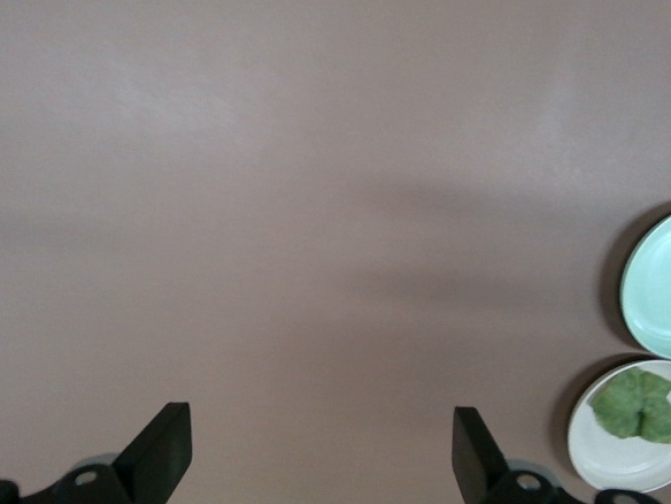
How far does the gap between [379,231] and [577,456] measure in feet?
1.313

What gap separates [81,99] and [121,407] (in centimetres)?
35.7

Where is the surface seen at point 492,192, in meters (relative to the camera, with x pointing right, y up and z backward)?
(0.180, 0.068, -0.506)

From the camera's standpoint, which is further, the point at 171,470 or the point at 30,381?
the point at 30,381

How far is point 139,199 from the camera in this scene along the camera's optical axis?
0.493 metres

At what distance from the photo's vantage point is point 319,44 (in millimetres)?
464

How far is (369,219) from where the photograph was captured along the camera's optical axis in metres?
0.507

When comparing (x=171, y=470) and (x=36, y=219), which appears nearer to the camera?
(x=171, y=470)

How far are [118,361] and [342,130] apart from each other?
377 millimetres

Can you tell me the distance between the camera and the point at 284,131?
48.2cm

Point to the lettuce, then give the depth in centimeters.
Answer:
(639,406), 55.7 centimeters

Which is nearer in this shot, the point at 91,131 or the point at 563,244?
the point at 91,131

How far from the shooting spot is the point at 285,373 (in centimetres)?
54.5

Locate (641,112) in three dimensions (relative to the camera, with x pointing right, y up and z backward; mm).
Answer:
(347, 158, -492)

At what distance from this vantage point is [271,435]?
56.4 cm

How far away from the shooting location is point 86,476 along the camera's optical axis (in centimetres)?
10.5

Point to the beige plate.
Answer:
[622,480]

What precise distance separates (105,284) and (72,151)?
0.486 ft

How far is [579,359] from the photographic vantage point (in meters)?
0.558
